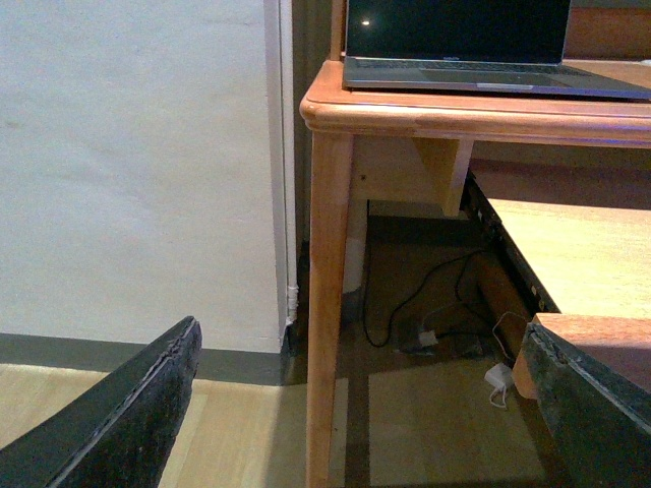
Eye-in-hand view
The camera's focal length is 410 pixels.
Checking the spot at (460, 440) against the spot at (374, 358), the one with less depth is the spot at (460, 440).
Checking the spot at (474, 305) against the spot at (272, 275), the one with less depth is the spot at (272, 275).
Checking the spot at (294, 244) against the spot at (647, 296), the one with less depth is the spot at (647, 296).
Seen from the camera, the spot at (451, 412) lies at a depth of 94.2 cm.
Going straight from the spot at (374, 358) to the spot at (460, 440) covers 28.7 cm.
